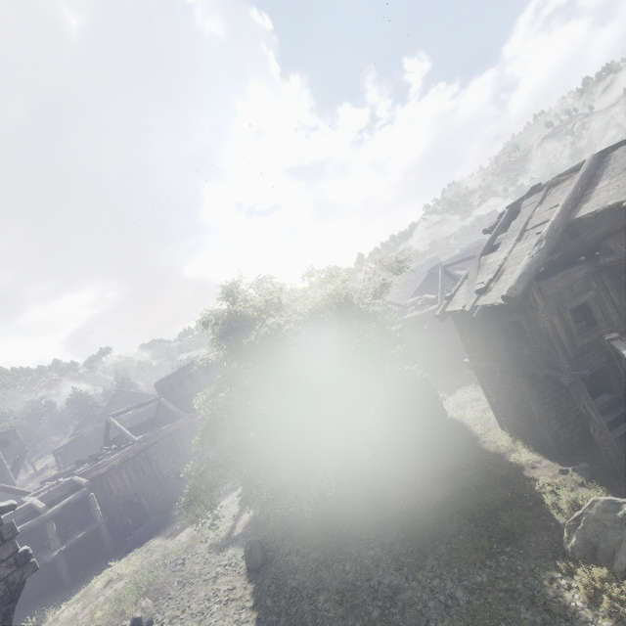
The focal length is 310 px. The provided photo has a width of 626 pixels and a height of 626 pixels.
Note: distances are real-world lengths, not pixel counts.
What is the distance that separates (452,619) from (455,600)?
0.56 m

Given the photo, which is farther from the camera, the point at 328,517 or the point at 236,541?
the point at 236,541

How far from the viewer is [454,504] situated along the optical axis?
11.4 meters

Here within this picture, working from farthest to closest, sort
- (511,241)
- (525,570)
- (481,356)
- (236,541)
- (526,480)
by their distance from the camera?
(236,541)
(481,356)
(511,241)
(526,480)
(525,570)

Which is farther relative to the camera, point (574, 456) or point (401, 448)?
point (401, 448)

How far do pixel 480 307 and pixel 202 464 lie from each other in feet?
36.7

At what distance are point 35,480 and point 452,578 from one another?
57.7 metres

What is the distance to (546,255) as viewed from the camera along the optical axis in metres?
10.1

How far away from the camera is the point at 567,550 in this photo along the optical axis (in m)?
8.16

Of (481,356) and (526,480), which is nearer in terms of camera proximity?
(526,480)

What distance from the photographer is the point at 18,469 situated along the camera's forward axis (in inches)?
1300

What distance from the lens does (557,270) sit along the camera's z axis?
11633 millimetres

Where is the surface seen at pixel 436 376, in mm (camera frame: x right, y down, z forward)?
(11063, 5641, 27984)

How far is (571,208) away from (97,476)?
3146 cm

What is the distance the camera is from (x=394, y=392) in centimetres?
1752

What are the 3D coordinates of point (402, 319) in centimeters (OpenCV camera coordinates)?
(895, 64, 3131)

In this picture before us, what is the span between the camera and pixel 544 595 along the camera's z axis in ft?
25.3

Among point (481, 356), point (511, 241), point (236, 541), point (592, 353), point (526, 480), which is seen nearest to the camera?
point (592, 353)

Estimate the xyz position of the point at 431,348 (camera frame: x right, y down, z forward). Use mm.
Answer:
(14250, 4281, 37531)

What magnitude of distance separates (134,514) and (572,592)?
100 feet

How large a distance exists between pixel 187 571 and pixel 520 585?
1402 cm

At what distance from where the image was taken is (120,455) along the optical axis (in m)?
24.5

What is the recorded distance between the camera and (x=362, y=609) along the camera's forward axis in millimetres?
9273
